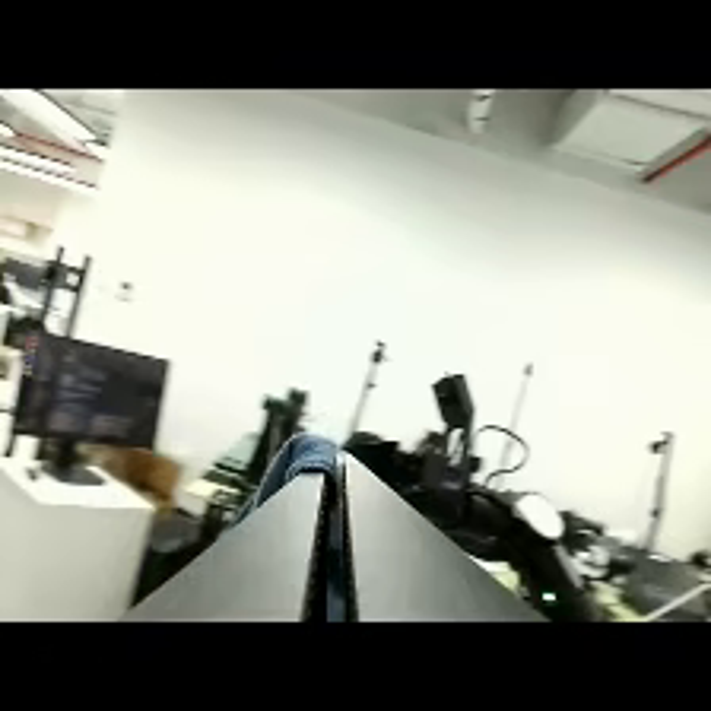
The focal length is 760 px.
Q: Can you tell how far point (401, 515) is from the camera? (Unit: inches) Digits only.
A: 5.1
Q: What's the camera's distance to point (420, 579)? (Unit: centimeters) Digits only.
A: 10.6
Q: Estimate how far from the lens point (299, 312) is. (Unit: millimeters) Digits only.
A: 3276
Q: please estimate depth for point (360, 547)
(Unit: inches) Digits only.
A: 4.7
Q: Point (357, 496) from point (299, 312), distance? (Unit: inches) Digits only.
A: 124.0
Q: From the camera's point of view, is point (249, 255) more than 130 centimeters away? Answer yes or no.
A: yes
